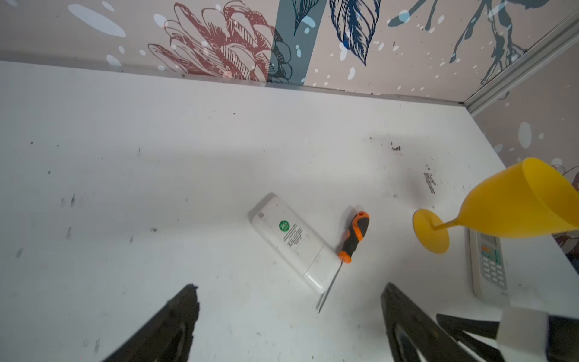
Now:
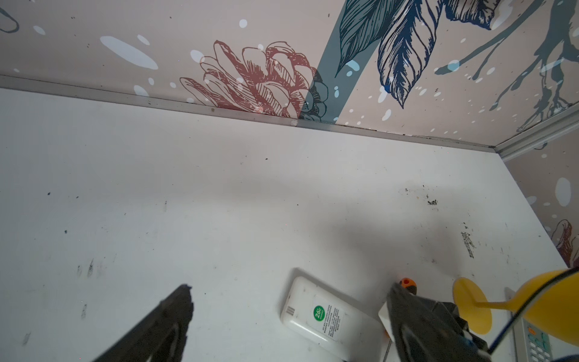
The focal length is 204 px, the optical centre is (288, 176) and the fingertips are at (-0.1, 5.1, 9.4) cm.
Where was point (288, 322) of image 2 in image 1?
[256, 223]
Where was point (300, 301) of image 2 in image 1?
[271, 211]
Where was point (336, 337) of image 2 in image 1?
[294, 248]
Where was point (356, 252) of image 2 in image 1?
[321, 188]
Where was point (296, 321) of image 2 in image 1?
[262, 225]
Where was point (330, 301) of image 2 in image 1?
[296, 221]
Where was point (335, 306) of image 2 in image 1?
[300, 226]
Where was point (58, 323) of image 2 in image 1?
[47, 240]
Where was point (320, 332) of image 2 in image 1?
[281, 239]
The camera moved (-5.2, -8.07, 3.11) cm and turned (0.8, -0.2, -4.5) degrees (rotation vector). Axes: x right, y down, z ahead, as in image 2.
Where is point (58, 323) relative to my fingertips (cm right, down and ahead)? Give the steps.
Same point in image 1: (47, 240)
Lens distortion: small
With the camera's turn undone = (47, 240) rotated by (-0.8, 0.2, 4.5) degrees = (43, 224)
Parallax in y = 224 - 323 = -99 px
Pixels from centre = 224 - 176 = 48 px
Depth = (focal length × move down - pixels from centre × move ahead) / parallax = (204 × (-8.07) - 48 × 3.11) / (-99) = (-1646.28 - 149.28) / (-99) = -1795.56 / (-99) = 18.1 cm
Right of the camera ≈ -20.5 cm
Down from the camera ≈ 12.3 cm
Offset = (right, down, depth) - fingertips = (-20.5, 12.3, 18.1) - (-0.1, 5.1, 9.4) = (-20.4, 7.2, 8.7) cm
Is that point where the fingertips would close? no
